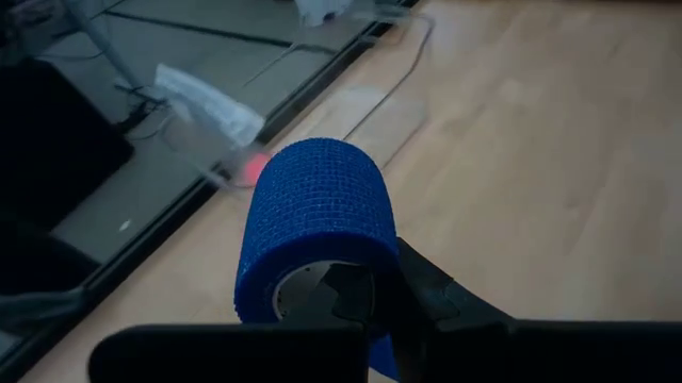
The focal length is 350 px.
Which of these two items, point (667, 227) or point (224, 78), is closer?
point (667, 227)

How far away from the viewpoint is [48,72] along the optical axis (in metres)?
1.572

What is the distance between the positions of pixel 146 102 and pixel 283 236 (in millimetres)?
2643

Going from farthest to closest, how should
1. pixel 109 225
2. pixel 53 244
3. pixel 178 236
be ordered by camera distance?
1. pixel 109 225
2. pixel 53 244
3. pixel 178 236

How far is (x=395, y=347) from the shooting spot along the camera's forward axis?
0.084 meters

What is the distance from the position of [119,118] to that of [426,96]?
2428 mm

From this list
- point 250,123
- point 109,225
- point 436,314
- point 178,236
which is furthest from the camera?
point 109,225

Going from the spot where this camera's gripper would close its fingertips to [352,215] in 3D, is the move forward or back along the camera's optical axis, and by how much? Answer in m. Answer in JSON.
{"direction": "back", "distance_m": 0.021}

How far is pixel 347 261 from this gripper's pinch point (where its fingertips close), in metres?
0.028

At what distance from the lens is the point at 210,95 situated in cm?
24.6

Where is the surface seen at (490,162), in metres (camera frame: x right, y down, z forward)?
(0.146, -0.032, 0.341)

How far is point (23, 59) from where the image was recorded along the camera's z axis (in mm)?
1669

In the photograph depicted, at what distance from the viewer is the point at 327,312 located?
6.1 centimetres

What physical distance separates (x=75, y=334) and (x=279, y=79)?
6.275 feet

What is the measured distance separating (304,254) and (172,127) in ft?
0.970

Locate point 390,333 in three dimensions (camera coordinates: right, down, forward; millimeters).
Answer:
(12, 36, 88)

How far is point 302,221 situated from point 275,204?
1.3cm

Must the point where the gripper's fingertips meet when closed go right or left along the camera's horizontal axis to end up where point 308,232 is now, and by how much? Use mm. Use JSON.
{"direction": "left", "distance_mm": 18}

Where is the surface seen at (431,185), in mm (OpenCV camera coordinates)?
(87, -9, 341)

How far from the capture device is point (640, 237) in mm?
262

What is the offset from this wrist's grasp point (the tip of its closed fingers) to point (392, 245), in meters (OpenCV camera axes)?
(0.002, -0.006, -0.022)

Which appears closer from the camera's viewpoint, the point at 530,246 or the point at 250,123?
the point at 250,123

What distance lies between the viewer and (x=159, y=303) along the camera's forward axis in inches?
12.96

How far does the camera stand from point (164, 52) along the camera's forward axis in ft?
8.915

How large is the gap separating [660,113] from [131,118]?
99.28 inches

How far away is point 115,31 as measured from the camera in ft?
10.981

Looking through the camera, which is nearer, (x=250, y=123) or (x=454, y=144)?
(x=250, y=123)
